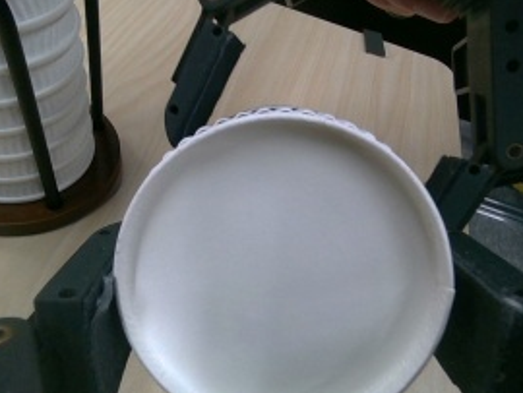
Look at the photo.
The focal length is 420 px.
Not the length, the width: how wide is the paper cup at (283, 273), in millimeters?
Somewhere near 59 mm.
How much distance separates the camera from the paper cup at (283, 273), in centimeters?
Roughly 7.8 cm.
